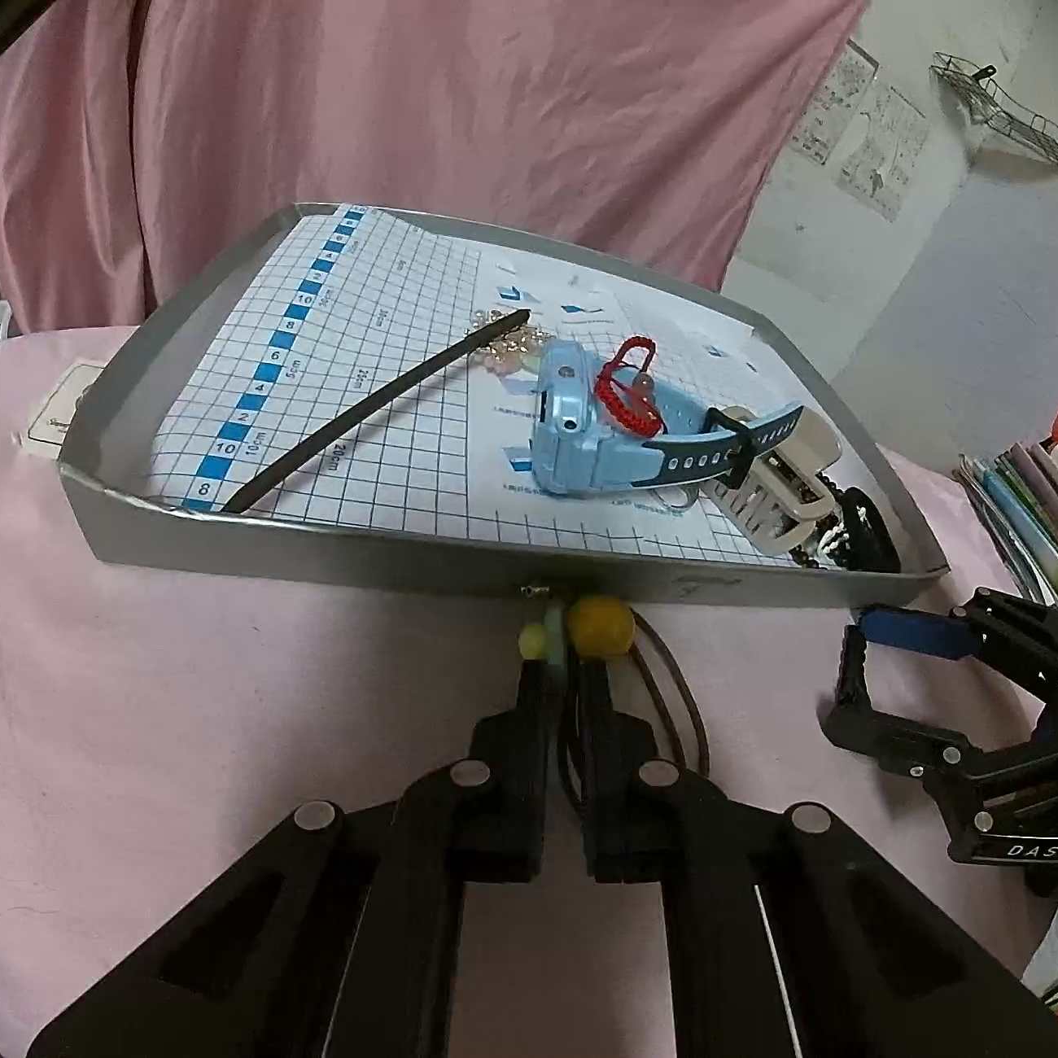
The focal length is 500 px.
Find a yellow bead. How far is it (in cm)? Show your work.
Location: (601, 626)
Opposite edges: (566, 627), (634, 627)
Apparent size = 634 - 566 = 68 px
True size ~ 1.7 cm
Distance from the camera = focal length * true size / apparent size = 500 * 1.7 / 68 = 12.5 cm
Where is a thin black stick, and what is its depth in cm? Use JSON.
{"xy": [483, 336], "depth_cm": 19.3}
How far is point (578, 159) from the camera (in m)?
0.515
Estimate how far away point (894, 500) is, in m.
0.233
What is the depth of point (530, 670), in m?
0.111
